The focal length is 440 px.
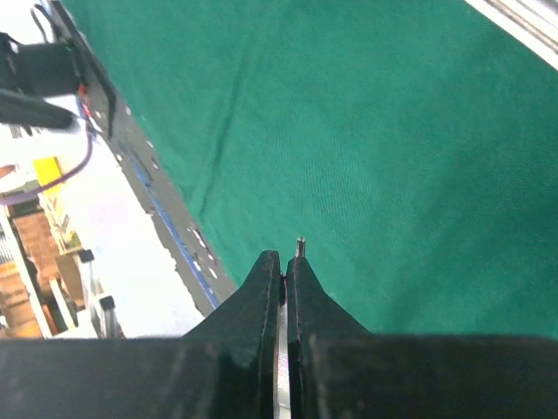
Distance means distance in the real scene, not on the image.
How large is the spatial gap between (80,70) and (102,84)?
0.060 metres

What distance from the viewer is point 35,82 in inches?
19.54

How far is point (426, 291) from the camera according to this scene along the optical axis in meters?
0.193

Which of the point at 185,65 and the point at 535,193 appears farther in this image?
the point at 185,65

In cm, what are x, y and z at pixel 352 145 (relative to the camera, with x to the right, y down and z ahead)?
(3.5, -3.0, 20.4)

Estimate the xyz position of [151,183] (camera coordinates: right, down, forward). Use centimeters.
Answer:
(-13.6, -2.8, 46.7)

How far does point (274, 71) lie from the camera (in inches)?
9.26

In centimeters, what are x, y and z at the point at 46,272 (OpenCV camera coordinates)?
(-187.9, 51.3, 355.5)

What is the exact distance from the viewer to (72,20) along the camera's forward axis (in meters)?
0.528

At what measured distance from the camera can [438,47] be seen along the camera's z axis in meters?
0.154

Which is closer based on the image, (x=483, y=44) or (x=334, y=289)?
(x=483, y=44)

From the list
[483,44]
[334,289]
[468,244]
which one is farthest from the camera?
[334,289]

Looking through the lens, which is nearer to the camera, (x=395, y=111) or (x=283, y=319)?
(x=283, y=319)

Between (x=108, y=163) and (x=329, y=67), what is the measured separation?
1.449ft

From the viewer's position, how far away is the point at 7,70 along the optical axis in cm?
46.9

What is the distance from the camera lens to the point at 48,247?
3.674m

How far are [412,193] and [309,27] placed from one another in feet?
0.302

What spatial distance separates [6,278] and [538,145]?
13.483ft

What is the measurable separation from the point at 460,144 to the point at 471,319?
0.073 m

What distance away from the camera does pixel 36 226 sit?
3.758 meters

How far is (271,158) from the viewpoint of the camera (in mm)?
263

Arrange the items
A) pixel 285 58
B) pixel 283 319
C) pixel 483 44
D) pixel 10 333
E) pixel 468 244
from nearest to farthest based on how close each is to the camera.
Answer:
pixel 283 319 < pixel 483 44 < pixel 468 244 < pixel 285 58 < pixel 10 333

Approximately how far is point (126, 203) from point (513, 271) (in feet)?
1.617
